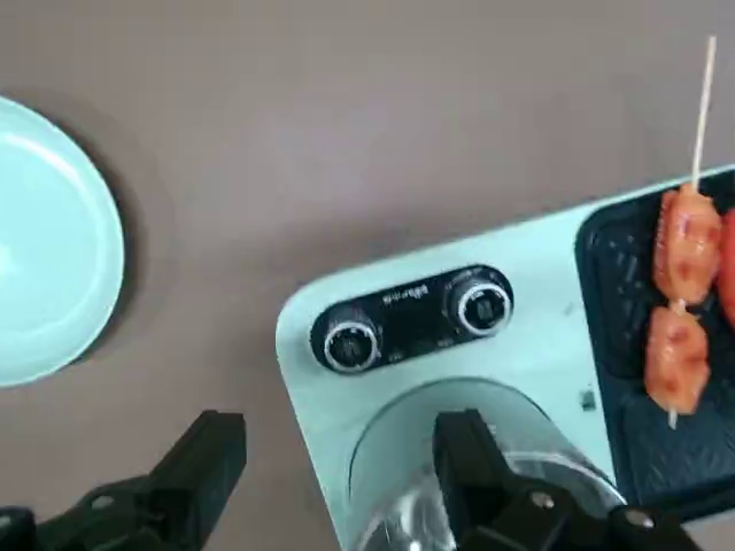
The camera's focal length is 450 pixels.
Length of the straight line joining the knob near column 350, row 338 and the plate near column 62, row 249?
(A) 4.0 inches
(B) 8.6 inches
B
How far should the jaws open to grab the knob near column 350, row 338?
(A) 0.7 inches
(B) 4.8 inches
(C) 1.3 inches
(D) 2.5 inches
C
